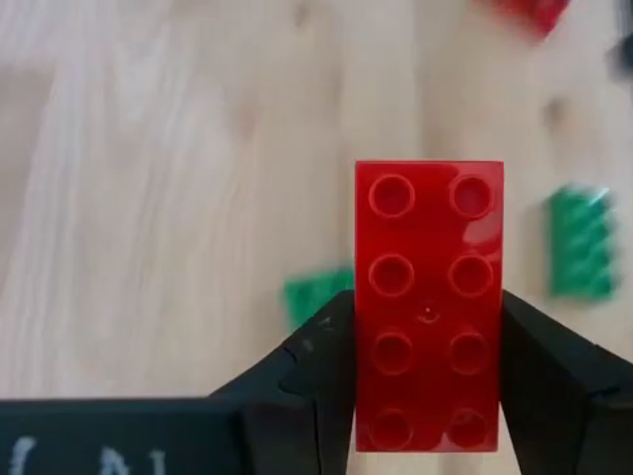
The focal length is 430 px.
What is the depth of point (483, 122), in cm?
26.5
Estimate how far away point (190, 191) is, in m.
0.201
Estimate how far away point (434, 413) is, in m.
0.089
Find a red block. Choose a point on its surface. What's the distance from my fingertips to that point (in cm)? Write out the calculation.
Where the fingertips would meet: at (420, 316), depth ≈ 11.0 cm
Red block: at (429, 304), depth ≈ 8.8 cm
Forward = object depth − fingertip depth = 8.8 − 11.0 = -2.2 cm
Right of the fingertips ≈ 0.0 cm
Down from the fingertips ≈ -0.6 cm
Straight-line distance = √(forward² + right² + down²) = √((-2.2)² + 0.0² + (-0.6)²) = 2.3 cm
